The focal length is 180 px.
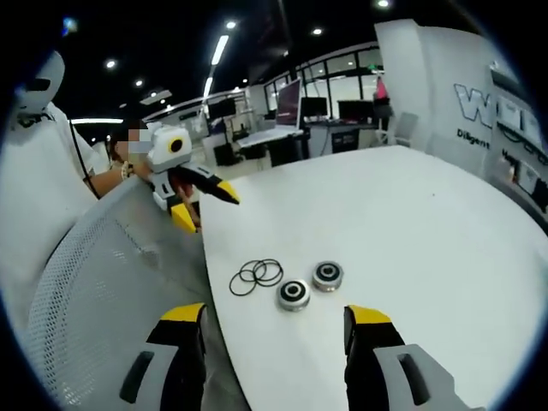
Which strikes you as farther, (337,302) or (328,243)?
(328,243)

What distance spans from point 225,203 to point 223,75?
15.098 ft

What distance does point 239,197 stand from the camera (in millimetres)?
489

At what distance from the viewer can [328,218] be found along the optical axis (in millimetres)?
349

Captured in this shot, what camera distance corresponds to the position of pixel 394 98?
5.042 feet

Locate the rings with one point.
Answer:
(258,274)

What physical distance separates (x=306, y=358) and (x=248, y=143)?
691 mm

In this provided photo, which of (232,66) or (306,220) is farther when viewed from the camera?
(232,66)

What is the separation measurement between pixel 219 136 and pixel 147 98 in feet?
7.656

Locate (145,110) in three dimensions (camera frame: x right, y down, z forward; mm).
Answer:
(-3521, -2894, 3285)

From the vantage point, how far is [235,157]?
3535mm

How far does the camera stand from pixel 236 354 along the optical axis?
0.157m

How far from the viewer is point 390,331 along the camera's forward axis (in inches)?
2.38

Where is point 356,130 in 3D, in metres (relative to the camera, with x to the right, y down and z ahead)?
(0.933, -1.014, 1.777)

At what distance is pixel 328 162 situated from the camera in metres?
0.649

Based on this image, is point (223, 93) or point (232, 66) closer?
point (232, 66)

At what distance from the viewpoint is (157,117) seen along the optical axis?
3527mm

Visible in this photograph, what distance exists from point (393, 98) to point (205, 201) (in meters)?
2.456

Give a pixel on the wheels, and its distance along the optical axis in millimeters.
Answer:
(294, 294), 200 millimeters
